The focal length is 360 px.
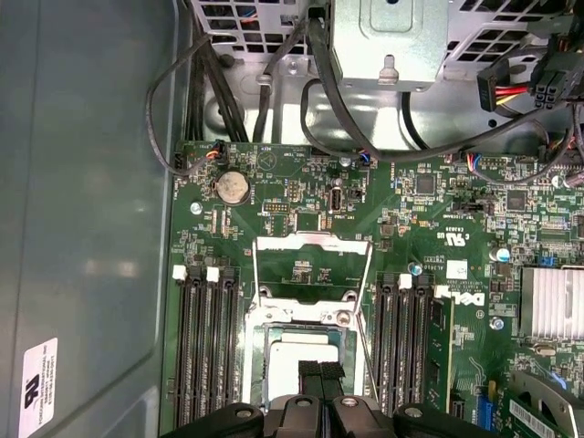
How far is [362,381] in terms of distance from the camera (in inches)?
8.90

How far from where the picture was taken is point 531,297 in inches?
8.59

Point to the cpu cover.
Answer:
(309, 241)

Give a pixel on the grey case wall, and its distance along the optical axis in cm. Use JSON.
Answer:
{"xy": [82, 228], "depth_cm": 14.6}

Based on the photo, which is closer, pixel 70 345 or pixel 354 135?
pixel 70 345

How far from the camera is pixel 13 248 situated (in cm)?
11.1

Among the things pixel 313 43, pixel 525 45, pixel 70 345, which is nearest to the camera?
pixel 70 345

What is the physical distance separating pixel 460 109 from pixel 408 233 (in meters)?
0.095

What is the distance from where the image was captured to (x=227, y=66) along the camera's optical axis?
9.97 inches

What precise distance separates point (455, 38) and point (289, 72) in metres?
0.105

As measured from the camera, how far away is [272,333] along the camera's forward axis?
0.224m

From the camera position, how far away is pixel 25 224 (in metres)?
0.115

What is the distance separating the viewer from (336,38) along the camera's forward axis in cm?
15.2

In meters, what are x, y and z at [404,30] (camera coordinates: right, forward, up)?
(0.048, 0.151, 0.082)

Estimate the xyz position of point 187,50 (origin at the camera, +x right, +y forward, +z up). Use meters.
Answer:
(-0.064, 0.219, 0.106)

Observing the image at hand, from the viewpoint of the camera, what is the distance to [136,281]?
0.196 m

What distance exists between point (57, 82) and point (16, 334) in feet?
0.284

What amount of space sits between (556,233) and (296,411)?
215 millimetres
